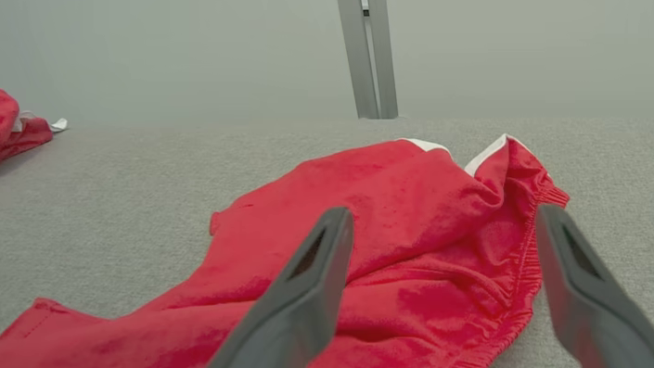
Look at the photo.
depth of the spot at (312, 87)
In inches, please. 33.6
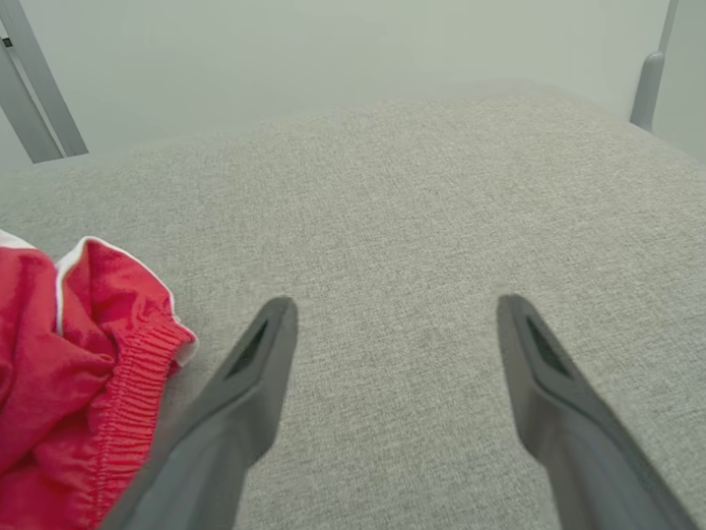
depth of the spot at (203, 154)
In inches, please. 15.8
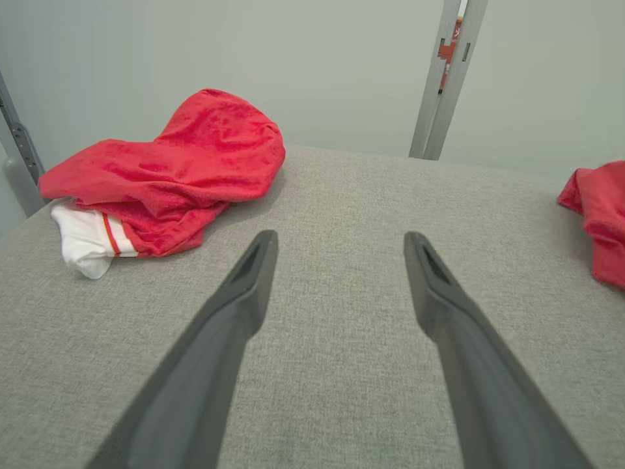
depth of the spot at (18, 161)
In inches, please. 24.3
